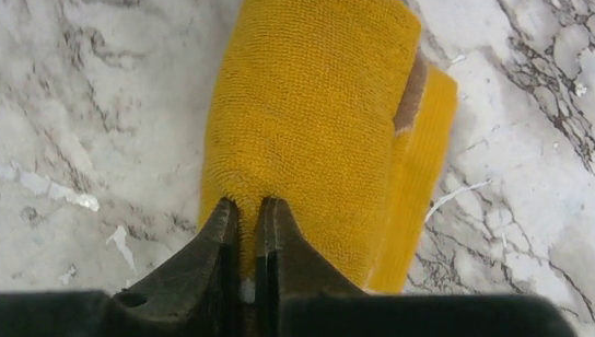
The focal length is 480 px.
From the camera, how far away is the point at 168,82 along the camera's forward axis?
201 mm

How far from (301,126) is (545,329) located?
11.4cm

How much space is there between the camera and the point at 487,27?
218mm

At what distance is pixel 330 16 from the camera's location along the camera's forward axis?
14.9cm

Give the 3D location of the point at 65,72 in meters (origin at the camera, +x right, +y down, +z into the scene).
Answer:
(-0.100, -0.041, 0.196)

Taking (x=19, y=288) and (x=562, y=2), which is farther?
(x=562, y=2)

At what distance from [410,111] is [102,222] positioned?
5.22 inches

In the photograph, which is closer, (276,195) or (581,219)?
(276,195)

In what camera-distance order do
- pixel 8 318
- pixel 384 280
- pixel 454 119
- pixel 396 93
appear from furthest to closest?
pixel 454 119, pixel 384 280, pixel 396 93, pixel 8 318

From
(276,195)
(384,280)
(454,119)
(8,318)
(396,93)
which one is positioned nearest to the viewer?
(8,318)

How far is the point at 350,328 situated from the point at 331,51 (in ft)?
0.411

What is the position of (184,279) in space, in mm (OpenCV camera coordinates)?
(-20, 19, 83)

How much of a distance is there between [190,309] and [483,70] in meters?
0.190

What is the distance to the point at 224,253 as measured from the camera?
0.330 ft

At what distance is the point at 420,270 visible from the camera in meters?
0.209

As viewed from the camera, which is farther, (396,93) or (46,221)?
(46,221)

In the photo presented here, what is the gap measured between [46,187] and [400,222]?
14.5cm

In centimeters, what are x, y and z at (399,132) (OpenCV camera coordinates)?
(3.7, -1.3, 17.5)

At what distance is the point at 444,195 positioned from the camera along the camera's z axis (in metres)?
0.212

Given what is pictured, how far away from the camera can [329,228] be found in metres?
0.147

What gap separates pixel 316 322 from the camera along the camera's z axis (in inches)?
1.31

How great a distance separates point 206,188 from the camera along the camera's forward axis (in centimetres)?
14.6

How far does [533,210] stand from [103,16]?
208 mm
